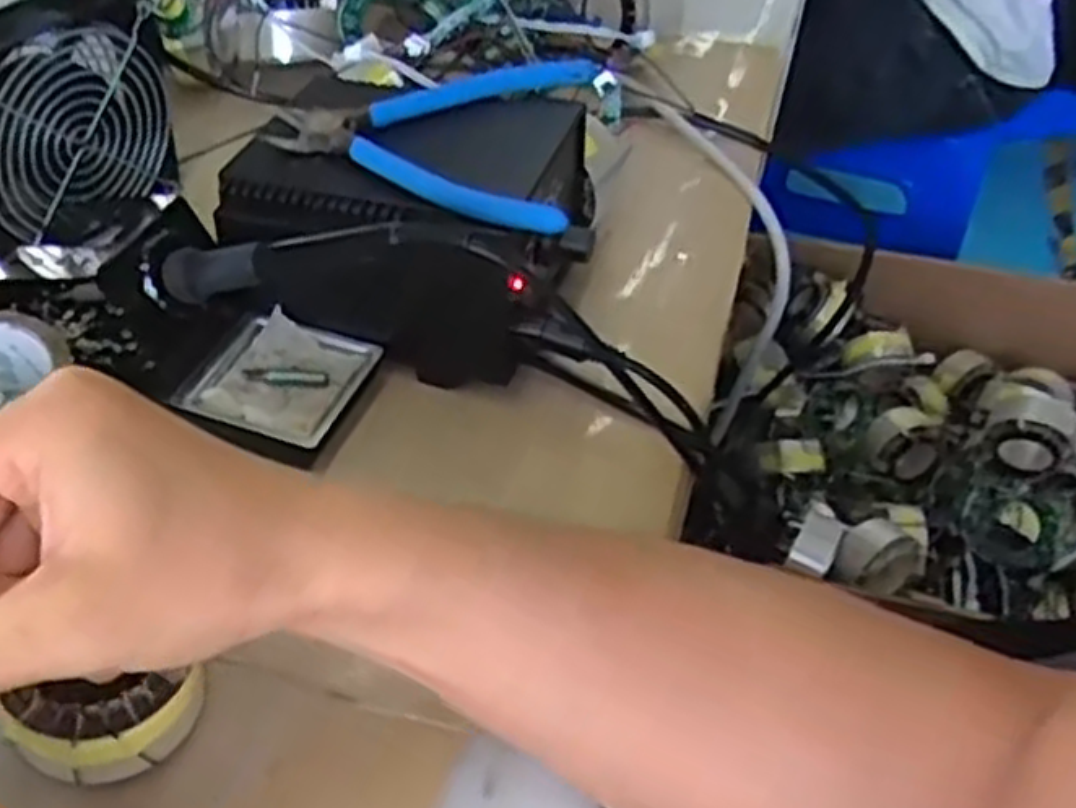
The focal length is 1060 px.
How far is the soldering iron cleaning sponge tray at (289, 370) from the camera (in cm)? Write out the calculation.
Edge pixels: (170, 404), (381, 350)
True size across the line of sight ≈ 9.6 cm
Size in pixels = √((381 - 170)² + (404 - 350)²) = 218 px
Distance = focal length · true size / size in pixels = 1060 · 9.6 / 218 = 46.7 cm
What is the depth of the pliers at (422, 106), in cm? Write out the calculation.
Edge pixels: (288, 117), (570, 220)
True size across the line of sight ≈ 13.0 cm
Size in pixels = √((570 - 288)² + (220 - 117)²) = 300 px
Distance = focal length · true size / size in pixels = 1060 · 13.0 / 300 = 45.9 cm
